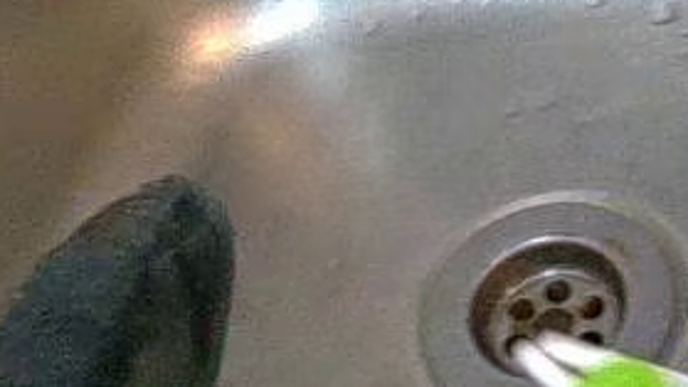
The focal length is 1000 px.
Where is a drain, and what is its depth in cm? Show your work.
Pixel: (578, 264)
Edges: (433, 375), (669, 237)
Size in the image = √((669 − 433)² + (375 − 237)²) = 273 px
Actual size ≈ 8.6 cm
Distance from the camera = focal length × actual size ÷ size in the image = 1000 × 8.6 ÷ 273 = 31.5 cm
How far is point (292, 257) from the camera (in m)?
0.361
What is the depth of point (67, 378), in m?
0.064
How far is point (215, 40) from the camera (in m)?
0.414
